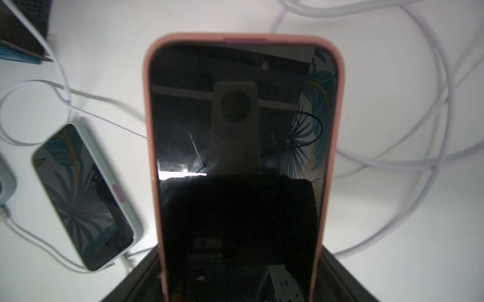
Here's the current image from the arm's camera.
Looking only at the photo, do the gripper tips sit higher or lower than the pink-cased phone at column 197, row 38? lower
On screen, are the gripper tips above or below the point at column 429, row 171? below
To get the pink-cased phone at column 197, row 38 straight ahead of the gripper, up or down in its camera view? up
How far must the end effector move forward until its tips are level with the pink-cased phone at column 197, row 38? 0.2 inches
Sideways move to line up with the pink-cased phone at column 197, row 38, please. left by 0.6 inches
